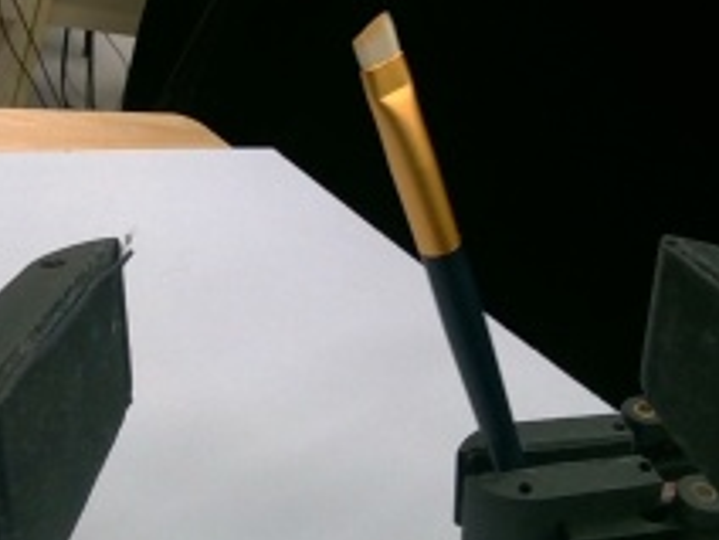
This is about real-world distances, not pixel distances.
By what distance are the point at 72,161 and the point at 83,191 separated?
0.038 metres

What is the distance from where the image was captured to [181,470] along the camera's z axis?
28.4 centimetres

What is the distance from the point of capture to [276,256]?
0.464 metres

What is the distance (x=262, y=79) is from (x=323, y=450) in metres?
1.320

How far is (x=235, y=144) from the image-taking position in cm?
161.6

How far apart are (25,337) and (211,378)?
0.274 meters

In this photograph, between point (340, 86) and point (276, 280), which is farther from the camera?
point (340, 86)

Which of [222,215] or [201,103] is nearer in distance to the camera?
[222,215]

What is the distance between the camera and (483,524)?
0.515 ft

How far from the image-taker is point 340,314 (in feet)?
1.441

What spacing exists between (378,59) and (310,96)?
1.405 meters

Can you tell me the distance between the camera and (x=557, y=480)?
157mm

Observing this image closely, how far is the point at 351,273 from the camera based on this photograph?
1.600 feet

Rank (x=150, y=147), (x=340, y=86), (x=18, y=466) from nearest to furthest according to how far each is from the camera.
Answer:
(x=18, y=466) < (x=150, y=147) < (x=340, y=86)

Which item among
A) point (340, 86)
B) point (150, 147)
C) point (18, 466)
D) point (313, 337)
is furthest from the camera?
point (340, 86)

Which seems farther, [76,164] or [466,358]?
[76,164]

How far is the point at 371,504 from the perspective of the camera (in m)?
0.316

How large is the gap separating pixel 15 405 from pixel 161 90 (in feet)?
4.945

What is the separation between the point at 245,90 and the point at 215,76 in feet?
0.284

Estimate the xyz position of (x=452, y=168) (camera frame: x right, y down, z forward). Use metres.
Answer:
(0.160, -0.178, 1.292)

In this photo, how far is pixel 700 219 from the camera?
1066 millimetres

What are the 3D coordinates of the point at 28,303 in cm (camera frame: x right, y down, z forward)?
(-3.5, 0.4, 7.7)

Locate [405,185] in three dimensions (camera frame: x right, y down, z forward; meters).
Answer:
(0.007, -0.014, 0.124)
